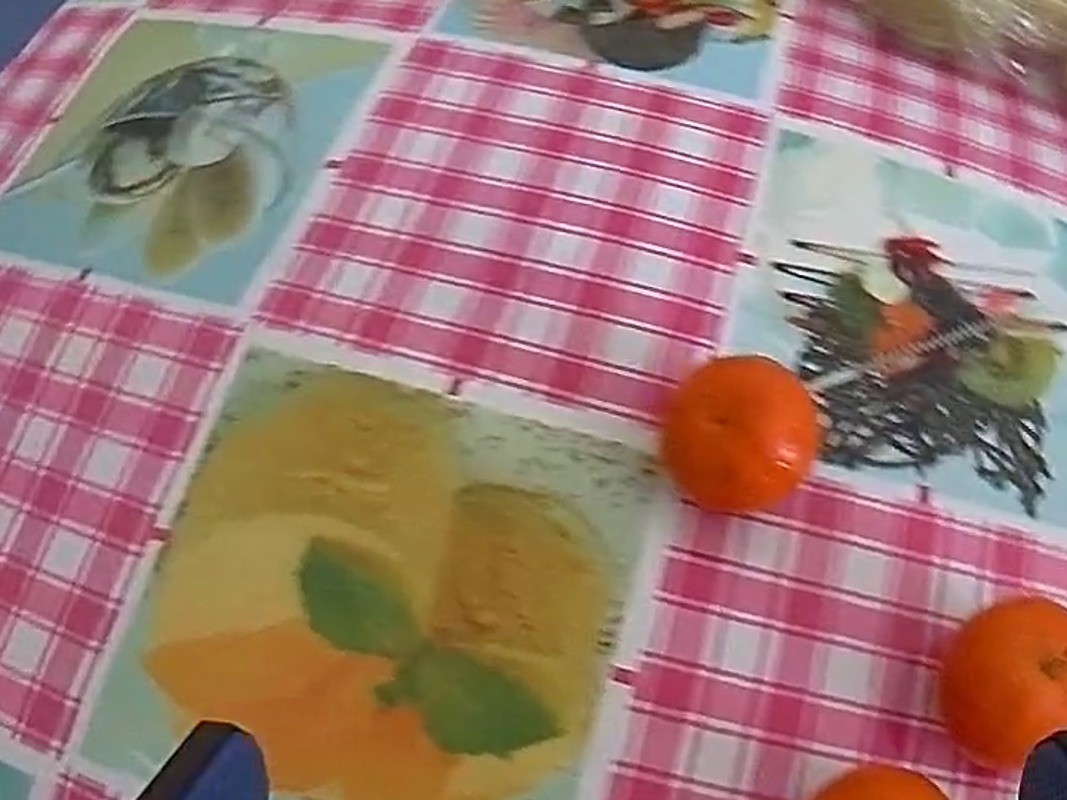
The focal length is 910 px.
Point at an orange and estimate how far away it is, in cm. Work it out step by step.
Location: (739, 426)
Opposite edges: (660, 434), (820, 434)
Span in pixels = 820 - 660 = 160 px
True span ~ 3.7 cm
Distance = focal length * true span / span in pixels = 910 * 3.7 / 160 = 21.0 cm
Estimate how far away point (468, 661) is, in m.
0.199
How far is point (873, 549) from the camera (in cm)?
22.2
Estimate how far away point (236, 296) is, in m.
0.233
